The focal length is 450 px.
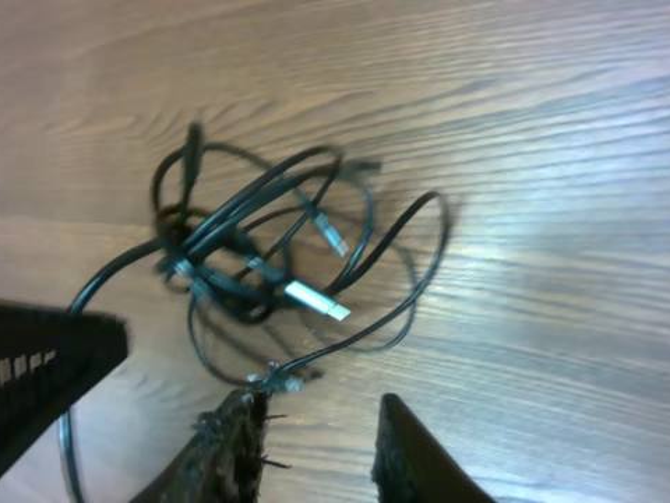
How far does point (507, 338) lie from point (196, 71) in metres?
0.38

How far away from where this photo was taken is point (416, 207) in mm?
351

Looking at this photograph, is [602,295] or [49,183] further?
[49,183]

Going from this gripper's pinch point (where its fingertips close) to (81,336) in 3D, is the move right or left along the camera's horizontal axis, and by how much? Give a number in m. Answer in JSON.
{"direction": "left", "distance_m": 0.090}

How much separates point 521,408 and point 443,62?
0.26 metres

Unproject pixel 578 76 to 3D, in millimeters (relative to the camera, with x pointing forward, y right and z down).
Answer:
(301, 161, -116)

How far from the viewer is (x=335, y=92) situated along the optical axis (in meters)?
0.38

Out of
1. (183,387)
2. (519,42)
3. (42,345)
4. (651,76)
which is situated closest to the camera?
(42,345)

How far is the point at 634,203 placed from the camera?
11.42 inches

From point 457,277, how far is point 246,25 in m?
0.30

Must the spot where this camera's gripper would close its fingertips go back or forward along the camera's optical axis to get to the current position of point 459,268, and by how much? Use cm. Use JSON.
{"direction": "forward", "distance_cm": 24.5}

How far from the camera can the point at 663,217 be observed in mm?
284

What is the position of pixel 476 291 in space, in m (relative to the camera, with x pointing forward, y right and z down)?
(0.335, 0.104, 0.029)

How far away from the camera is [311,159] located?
1.285 ft

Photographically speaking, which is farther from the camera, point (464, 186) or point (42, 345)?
point (464, 186)

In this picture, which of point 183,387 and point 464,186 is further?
point 183,387

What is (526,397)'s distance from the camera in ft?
1.06

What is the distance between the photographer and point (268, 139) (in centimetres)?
41.1

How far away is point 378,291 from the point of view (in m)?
0.37

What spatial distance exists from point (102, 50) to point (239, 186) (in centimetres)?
25.7

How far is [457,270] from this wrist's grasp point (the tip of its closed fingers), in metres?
0.26

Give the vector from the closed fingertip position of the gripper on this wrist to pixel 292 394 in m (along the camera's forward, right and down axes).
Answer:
(0.313, -0.036, 0.095)

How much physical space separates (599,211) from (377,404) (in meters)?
0.22

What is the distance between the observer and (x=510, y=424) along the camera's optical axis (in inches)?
12.89

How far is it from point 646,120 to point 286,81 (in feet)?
0.90

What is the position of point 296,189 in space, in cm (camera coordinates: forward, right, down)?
(39.2, -3.3, -5.4)

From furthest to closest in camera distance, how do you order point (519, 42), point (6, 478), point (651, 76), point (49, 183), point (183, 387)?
point (6, 478), point (49, 183), point (183, 387), point (519, 42), point (651, 76)
